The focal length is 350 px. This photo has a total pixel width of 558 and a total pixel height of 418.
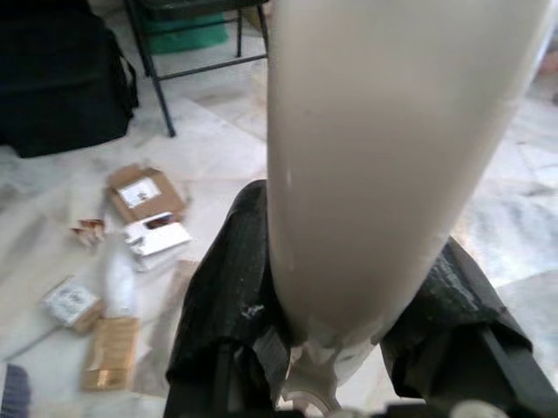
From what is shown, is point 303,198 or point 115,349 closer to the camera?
point 303,198

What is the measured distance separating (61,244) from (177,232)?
0.315 m

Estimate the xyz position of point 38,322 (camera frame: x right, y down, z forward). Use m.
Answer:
(-0.555, 0.272, 0.812)

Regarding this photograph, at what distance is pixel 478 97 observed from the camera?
0.054 metres

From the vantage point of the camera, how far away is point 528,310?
859mm

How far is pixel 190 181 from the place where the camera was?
1.086m

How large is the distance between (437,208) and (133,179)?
1068 millimetres

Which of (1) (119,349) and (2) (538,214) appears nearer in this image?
(1) (119,349)

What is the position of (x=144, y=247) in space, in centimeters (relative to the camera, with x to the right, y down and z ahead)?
(-33.1, 10.5, 86.8)

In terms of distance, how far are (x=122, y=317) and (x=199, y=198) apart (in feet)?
1.275

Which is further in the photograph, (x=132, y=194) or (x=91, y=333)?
(x=132, y=194)

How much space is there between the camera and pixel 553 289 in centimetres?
89.6

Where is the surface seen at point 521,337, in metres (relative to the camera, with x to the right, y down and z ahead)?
(0.049, 0.026, 0.070)

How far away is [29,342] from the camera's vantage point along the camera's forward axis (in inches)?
31.04

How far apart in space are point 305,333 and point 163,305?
0.846m

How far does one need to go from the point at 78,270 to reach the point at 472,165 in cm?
100.6

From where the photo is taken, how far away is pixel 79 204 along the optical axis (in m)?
1.021

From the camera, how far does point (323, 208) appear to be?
0.216 feet

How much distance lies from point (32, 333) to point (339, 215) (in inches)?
38.38

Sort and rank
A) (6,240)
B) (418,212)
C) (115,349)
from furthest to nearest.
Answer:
(6,240) → (115,349) → (418,212)

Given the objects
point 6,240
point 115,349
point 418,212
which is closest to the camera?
point 418,212

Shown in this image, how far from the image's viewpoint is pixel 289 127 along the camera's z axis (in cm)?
6.3

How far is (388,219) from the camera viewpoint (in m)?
0.064
